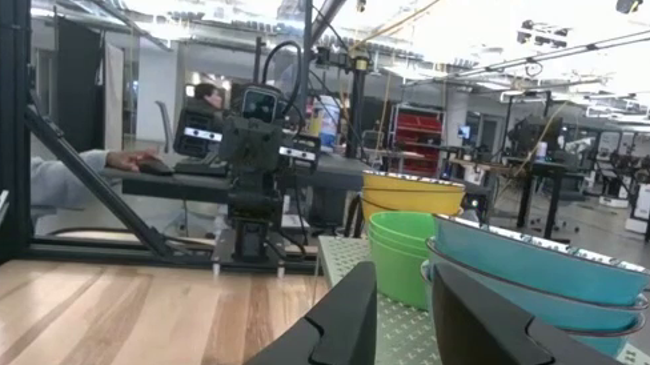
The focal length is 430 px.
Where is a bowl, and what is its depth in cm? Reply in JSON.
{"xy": [564, 269], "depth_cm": 20.8}
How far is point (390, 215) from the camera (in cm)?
42.1
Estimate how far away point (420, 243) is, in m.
0.320
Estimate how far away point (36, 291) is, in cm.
57.5
